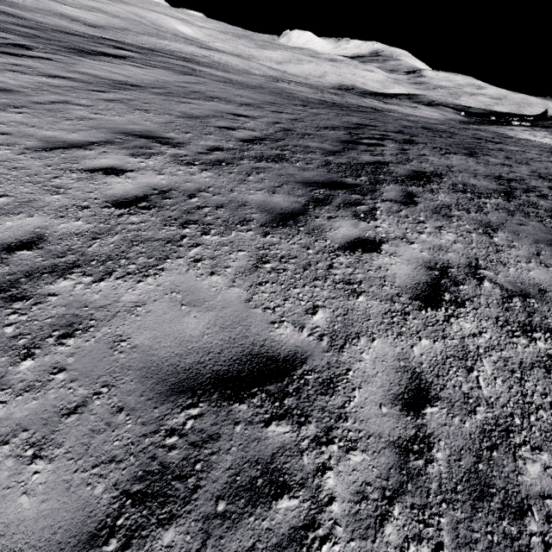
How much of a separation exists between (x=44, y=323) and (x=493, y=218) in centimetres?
662

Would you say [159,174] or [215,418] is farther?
[159,174]

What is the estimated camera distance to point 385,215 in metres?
4.45

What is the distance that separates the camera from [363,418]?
2.09 m

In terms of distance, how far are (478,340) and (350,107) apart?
1729 cm

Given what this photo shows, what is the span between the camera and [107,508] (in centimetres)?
151

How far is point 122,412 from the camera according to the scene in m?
1.89

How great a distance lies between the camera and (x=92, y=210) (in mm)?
3617

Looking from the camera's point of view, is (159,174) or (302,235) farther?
(159,174)

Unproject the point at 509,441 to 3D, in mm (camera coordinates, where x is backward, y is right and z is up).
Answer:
(-2098, 1773, -1255)

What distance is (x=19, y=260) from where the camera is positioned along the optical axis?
2791mm

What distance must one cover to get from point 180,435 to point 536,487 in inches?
96.4

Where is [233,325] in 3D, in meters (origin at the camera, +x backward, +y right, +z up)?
(-2.54, -0.39, -0.46)

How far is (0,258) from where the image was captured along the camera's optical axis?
277 centimetres

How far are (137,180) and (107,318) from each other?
2800 mm

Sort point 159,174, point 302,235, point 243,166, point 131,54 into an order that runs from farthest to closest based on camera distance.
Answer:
point 131,54 → point 243,166 → point 159,174 → point 302,235

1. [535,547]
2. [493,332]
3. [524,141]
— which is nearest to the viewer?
[535,547]

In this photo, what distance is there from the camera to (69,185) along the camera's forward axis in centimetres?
392

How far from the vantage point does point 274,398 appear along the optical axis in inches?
83.0

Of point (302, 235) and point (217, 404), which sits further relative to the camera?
point (302, 235)

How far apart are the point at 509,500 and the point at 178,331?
266 centimetres

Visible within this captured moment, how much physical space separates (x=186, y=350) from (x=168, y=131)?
597 centimetres

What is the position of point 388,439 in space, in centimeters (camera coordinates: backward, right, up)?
(-200, 82, -119)
